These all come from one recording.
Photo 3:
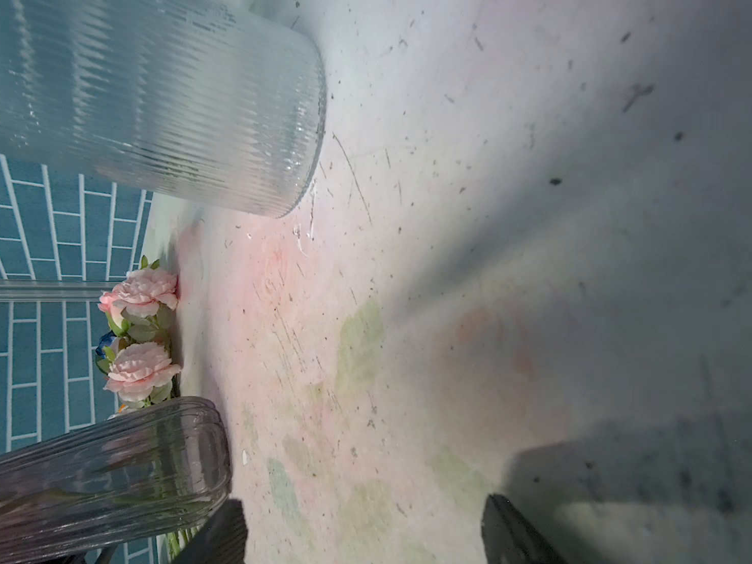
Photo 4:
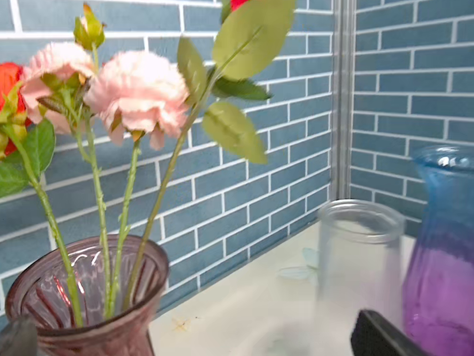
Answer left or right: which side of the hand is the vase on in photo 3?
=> left
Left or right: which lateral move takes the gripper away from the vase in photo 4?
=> left
